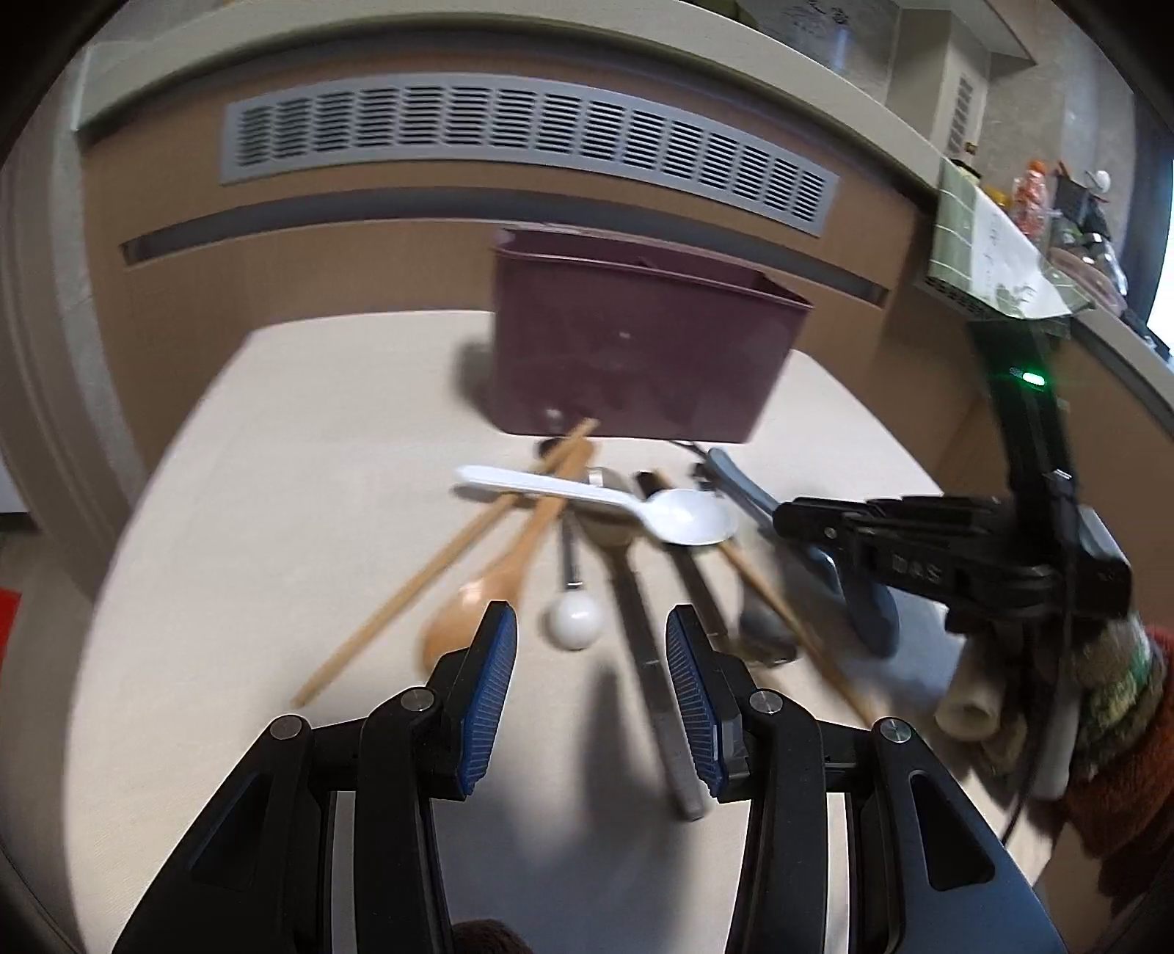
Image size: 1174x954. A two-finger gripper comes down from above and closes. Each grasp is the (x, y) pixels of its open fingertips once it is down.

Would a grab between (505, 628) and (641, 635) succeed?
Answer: Yes

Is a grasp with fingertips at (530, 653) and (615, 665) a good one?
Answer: No

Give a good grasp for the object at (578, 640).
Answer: [[522, 610], [627, 642]]

